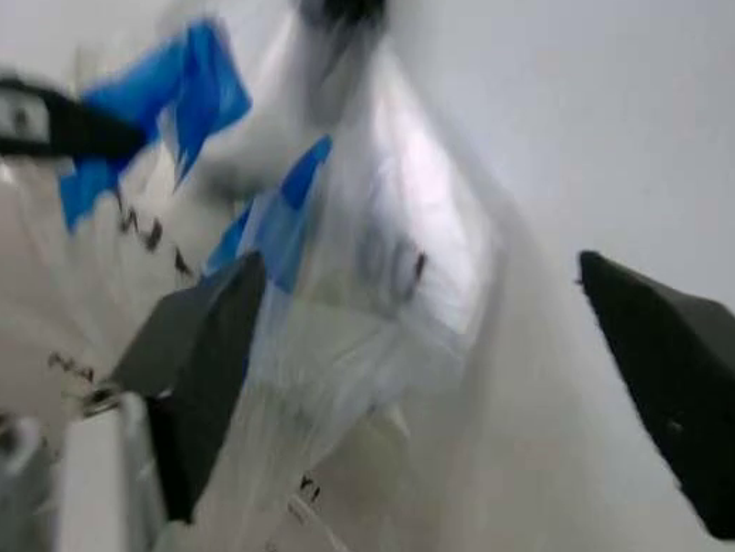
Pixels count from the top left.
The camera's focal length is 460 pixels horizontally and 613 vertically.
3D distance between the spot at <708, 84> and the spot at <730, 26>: 2.5 centimeters
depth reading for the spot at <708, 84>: 26.6 centimeters
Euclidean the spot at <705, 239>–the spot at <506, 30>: 16.2 centimeters
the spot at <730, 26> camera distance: 25.7 centimeters
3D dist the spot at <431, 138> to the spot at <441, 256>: 6.6 centimeters
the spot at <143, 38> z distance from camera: 46.3 centimeters
